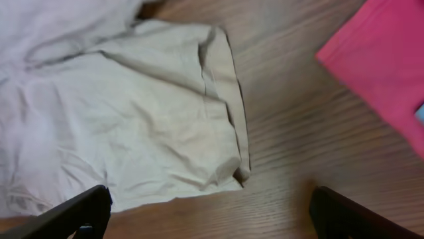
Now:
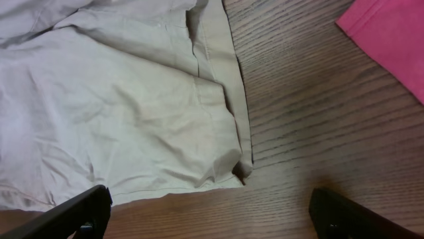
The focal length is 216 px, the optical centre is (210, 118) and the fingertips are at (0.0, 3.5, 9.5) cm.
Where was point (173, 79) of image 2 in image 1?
[184, 97]
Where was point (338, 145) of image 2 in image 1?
[320, 153]
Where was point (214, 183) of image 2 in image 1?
[217, 186]
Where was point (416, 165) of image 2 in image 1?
[385, 170]
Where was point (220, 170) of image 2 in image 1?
[222, 175]
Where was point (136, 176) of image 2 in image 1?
[146, 181]
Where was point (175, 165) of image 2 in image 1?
[182, 171]
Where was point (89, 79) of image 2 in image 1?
[110, 96]
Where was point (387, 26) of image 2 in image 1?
[355, 59]
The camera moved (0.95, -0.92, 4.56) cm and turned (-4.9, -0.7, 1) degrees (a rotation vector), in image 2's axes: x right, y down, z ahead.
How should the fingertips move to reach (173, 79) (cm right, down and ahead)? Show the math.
Same point in image 1: (184, 97)
Lens distortion: small
With the camera's turn undone = (184, 97) rotated by (4.9, 0.7, -1) degrees = (186, 79)
Shift in x = 186 - 173 = 13 px
Pixels from centre = 186 - 210 = -24 px
Depth = (focal length · move right - pixels from centre · move ahead) / shift = (216 · 0.95 - (-24) · 4.56) / 13 = (205.2 - (-109.44)) / 13 = 314.64 / 13 = 24.2 cm
Right of the camera = (x - centre x) · depth / focal length = (173 - 210) · 24.2 / 216 = -4.1 cm
Down from the camera = (y - centre y) · depth / focal length = (79 - 118) · 24.2 / 216 = -4.4 cm
Offset = (right, down, depth) - fingertips = (-4.1, -4.4, 24.2) - (0.0, 3.5, 9.5) = (-4.1, -7.9, 14.7) cm
Would the fingertips close on that exact spot? no
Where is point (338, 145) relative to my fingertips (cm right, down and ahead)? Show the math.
Same point in image 1: (320, 153)
Lens distortion: small
With the camera's turn undone = (320, 153) rotated by (4.9, 0.7, -1) degrees = (323, 132)
Shift in x = 323 - 338 = -15 px
Pixels from centre = 323 - 210 = 113 px
Depth = (focal length · move right - pixels from centre · move ahead) / shift = (216 · 0.95 - 113 · 4.56) / (-15) = (205.2 - 515.28) / (-15) = -310.08 / (-15) = 20.7 cm
Right of the camera = (x - centre x) · depth / focal length = (338 - 210) · 20.7 / 216 = 12.3 cm
Down from the camera = (y - centre y) · depth / focal length = (145 - 118) · 20.7 / 216 = 2.6 cm
Offset = (right, down, depth) - fingertips = (12.3, 2.6, 20.7) - (0.0, 3.5, 9.5) = (12.3, -0.9, 11.2) cm
Would the fingertips close on that exact spot? no
